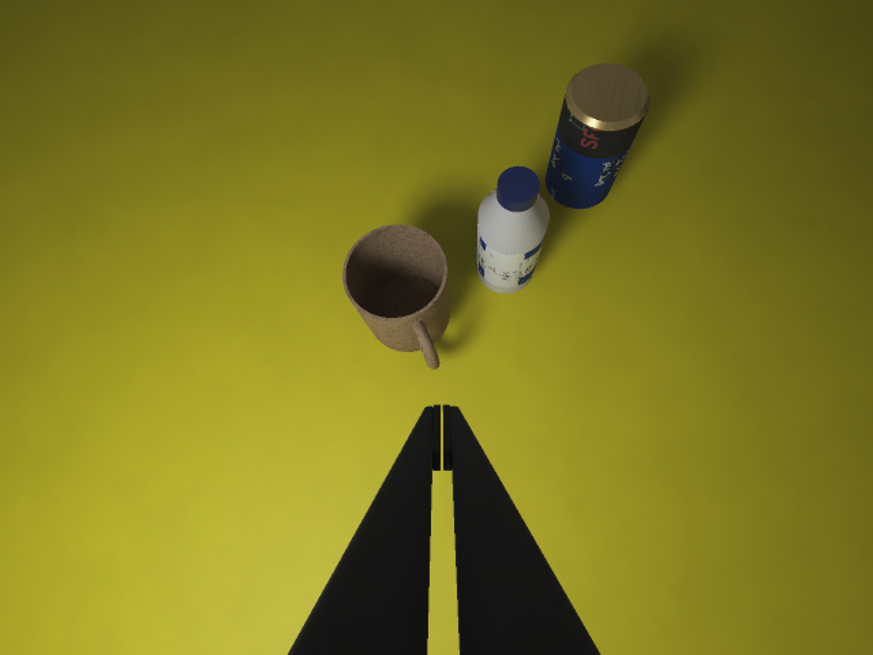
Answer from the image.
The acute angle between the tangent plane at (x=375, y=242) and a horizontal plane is 89 degrees.
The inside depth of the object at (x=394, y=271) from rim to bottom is 9.1 centimeters.
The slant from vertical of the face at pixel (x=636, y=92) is 90 degrees.
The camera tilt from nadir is 18 degrees.
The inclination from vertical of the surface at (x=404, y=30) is 90 degrees.
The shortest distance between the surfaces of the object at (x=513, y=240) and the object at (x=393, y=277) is 3.5 centimeters.
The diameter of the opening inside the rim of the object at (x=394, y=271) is 7.7 centimeters.
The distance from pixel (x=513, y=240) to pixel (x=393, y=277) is 14.4 centimeters.
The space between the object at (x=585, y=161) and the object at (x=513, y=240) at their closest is 5.9 centimeters.
